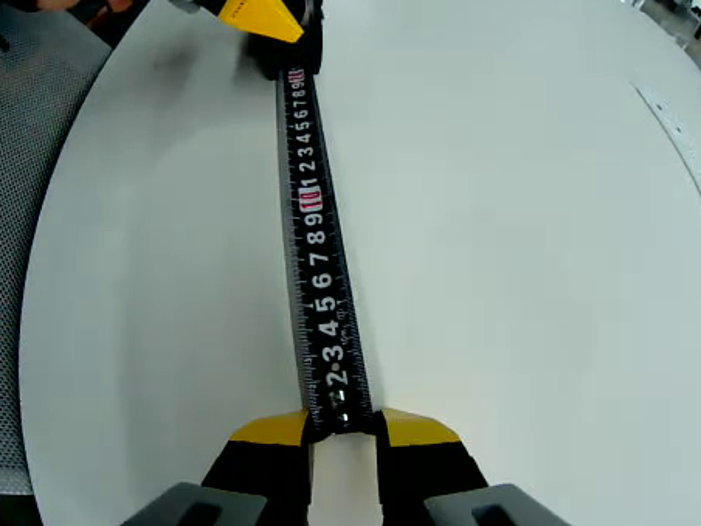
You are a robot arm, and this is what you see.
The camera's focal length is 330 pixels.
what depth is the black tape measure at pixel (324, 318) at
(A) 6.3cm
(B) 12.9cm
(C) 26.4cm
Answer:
(B)
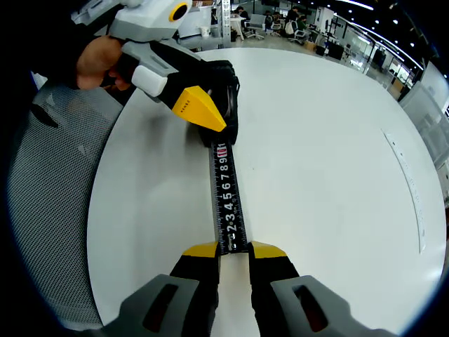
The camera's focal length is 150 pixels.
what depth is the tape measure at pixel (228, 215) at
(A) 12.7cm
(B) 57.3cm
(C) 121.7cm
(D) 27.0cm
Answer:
(A)
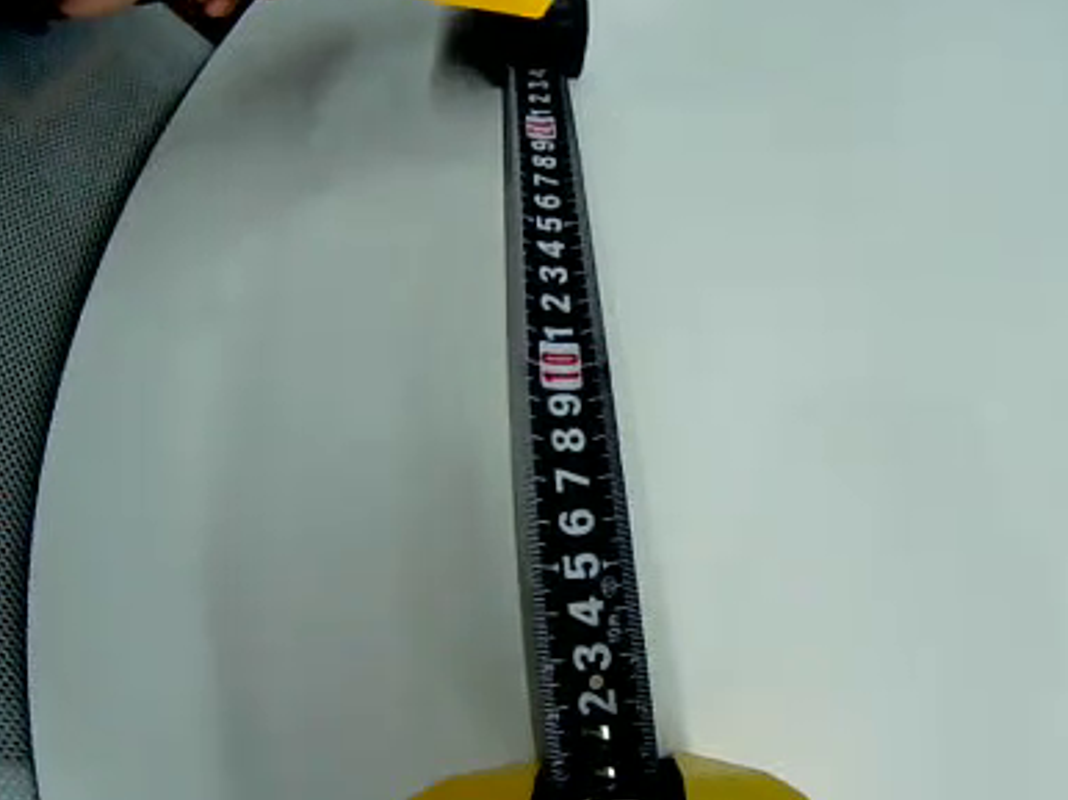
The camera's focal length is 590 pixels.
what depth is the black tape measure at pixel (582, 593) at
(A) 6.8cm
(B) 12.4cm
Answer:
(B)
